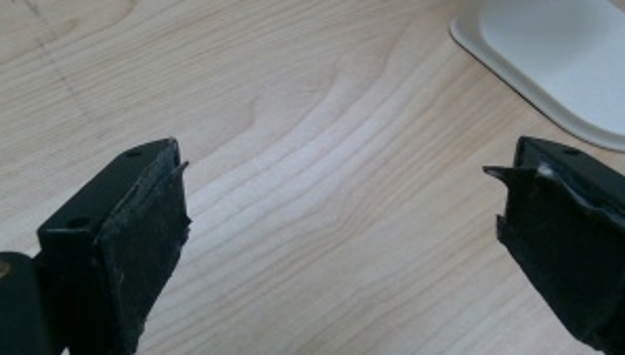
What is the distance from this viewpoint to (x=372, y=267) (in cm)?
18.6

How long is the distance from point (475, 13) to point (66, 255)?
242mm

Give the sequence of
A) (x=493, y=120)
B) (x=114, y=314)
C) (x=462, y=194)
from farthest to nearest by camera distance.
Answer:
(x=493, y=120)
(x=462, y=194)
(x=114, y=314)

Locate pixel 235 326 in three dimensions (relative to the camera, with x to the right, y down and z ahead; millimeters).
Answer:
(-28, 55, 168)

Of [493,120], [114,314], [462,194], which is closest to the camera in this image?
[114,314]

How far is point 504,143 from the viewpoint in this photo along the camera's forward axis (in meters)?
0.228

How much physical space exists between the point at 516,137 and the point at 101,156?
0.199 meters

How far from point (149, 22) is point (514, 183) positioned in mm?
214

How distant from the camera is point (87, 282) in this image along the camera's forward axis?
0.072m

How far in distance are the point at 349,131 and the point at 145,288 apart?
15.1cm

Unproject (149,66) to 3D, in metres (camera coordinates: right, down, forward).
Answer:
(-0.082, -0.056, 0.229)

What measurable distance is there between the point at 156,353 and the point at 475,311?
0.122m

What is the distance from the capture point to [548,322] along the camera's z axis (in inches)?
7.13

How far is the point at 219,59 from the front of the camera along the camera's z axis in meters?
0.237

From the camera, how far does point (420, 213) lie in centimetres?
20.2

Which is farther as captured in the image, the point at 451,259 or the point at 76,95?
the point at 76,95

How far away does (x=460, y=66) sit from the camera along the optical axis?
0.831 ft

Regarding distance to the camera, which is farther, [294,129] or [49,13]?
[49,13]

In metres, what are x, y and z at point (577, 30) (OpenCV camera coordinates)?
(0.154, -0.085, 0.262)

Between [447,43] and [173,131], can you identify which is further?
[447,43]

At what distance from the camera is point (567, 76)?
0.242 metres

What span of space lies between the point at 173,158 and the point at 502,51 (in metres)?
0.208

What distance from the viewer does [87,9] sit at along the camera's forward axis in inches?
9.66
